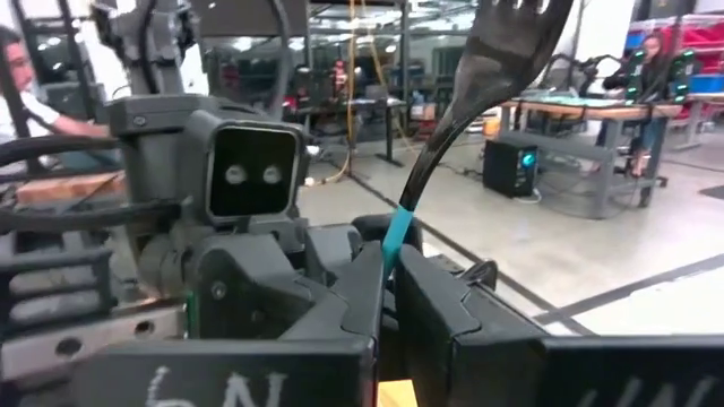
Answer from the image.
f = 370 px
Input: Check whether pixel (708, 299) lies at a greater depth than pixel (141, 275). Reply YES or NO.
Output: YES
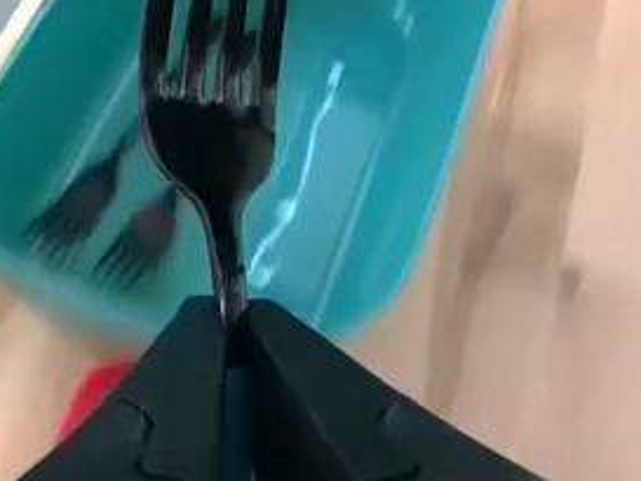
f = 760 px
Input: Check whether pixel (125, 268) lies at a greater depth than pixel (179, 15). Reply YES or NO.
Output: YES
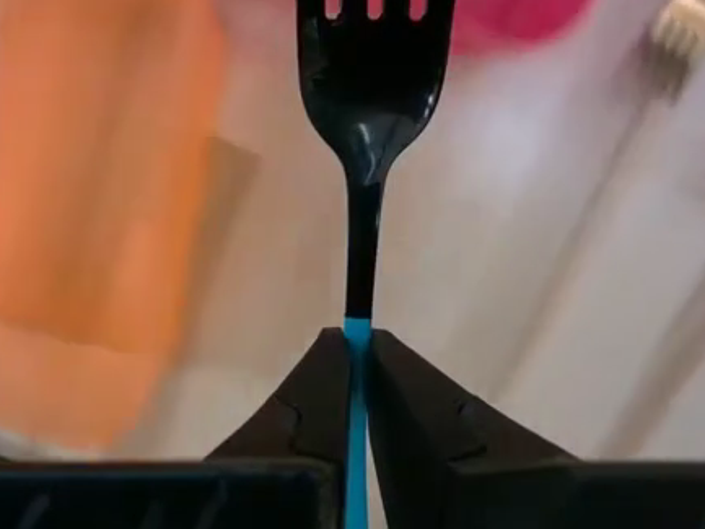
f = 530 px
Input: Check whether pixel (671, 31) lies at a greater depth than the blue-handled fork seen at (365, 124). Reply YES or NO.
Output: YES
